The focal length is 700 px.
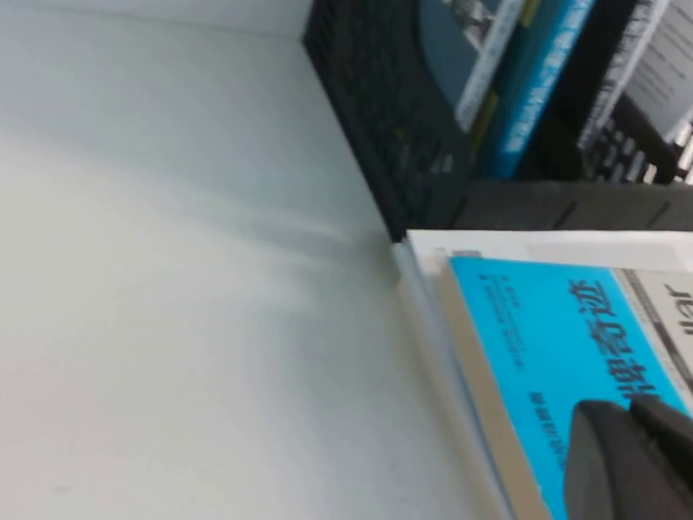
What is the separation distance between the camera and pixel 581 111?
450mm

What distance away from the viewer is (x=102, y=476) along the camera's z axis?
1.029ft

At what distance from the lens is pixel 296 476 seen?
1.126ft

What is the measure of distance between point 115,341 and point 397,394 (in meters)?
0.16

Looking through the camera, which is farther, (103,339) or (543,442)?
(103,339)

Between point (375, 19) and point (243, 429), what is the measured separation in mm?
299

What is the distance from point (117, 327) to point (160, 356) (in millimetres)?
28

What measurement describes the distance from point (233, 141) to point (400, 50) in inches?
5.27

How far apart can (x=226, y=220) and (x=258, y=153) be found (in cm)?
7.7

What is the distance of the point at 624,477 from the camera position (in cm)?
8.5

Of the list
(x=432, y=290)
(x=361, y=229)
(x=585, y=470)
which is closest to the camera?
(x=585, y=470)

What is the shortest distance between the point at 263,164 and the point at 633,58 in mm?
247

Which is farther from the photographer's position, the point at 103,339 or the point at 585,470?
the point at 103,339

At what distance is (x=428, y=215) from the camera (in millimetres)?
441

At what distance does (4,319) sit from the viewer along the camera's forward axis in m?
0.35

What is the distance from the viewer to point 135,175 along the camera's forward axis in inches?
17.66

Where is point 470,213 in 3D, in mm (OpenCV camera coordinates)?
(74, -28, 420)

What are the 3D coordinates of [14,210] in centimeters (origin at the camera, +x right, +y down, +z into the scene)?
(-18.7, -2.8, 39.8)

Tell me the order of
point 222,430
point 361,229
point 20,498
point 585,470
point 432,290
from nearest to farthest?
point 585,470 → point 20,498 → point 222,430 → point 432,290 → point 361,229

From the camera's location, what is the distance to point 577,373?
13.85 inches

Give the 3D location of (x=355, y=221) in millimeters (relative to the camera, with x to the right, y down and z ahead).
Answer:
(6, -27, 486)

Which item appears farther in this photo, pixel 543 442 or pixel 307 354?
pixel 307 354

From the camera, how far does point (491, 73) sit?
1.290 ft
